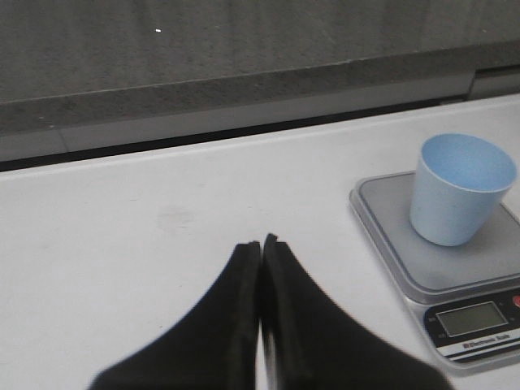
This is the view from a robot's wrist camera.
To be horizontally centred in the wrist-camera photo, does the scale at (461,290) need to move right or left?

Left.

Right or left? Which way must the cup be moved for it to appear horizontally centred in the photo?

Left.

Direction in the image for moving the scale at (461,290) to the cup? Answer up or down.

Up.

